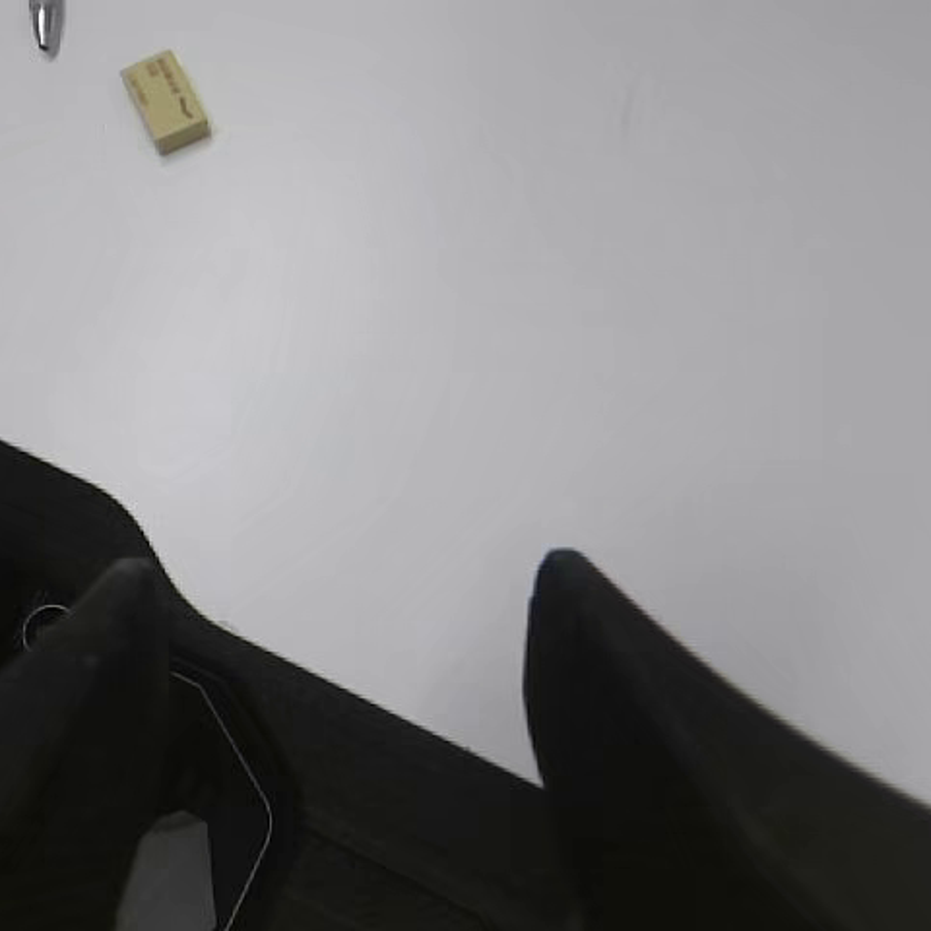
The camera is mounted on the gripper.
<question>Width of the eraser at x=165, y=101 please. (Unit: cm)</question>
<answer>2.1</answer>
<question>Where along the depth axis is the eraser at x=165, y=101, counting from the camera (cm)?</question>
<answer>34.7</answer>
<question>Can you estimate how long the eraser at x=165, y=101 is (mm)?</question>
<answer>35</answer>
